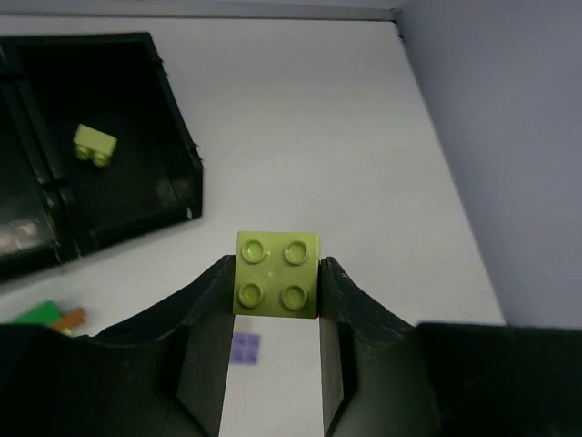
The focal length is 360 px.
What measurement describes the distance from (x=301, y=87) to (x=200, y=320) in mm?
495

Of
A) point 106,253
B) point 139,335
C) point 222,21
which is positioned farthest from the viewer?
point 222,21

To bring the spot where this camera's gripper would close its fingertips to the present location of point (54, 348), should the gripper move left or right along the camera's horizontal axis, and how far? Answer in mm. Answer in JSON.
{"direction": "left", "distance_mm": 21}

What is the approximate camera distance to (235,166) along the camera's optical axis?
0.445 metres

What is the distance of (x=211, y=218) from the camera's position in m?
0.416

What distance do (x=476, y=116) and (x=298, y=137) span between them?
34.8cm

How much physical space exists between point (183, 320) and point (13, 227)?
32.2 cm

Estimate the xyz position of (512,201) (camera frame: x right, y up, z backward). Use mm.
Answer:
(398, 39, -623)

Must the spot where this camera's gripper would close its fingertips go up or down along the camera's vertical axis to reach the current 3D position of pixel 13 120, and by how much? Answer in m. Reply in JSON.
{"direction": "up", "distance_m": 0.095}

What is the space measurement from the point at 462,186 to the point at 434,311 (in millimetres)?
259

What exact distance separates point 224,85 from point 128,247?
239mm

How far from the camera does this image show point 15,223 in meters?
0.315

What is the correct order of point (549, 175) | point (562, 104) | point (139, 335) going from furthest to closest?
1. point (549, 175)
2. point (562, 104)
3. point (139, 335)

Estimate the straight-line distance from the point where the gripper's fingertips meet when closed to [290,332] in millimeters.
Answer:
315

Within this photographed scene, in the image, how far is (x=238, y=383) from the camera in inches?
15.61

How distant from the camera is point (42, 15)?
1.192ft

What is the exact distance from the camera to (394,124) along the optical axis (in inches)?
24.39

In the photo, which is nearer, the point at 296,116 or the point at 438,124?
the point at 296,116

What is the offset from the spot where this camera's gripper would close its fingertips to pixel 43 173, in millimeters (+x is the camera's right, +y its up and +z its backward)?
(-182, 56, -120)

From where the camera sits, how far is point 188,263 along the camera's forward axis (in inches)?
15.47

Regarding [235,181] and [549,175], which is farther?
[549,175]

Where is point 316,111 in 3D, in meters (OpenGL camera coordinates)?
(0.043, 0.168, -0.531)

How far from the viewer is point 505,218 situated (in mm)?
642

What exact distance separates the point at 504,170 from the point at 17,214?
0.698 m

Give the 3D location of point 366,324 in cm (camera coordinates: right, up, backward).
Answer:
(1.8, -2.2, -7.9)

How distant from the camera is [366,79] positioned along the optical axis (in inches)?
23.84

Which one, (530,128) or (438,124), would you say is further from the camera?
(438,124)
